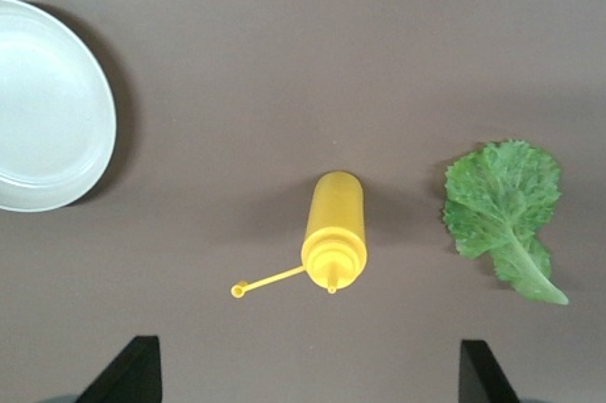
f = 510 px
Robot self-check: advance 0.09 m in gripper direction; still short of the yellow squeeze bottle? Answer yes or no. yes
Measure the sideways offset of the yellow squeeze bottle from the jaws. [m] 0.004 to the right
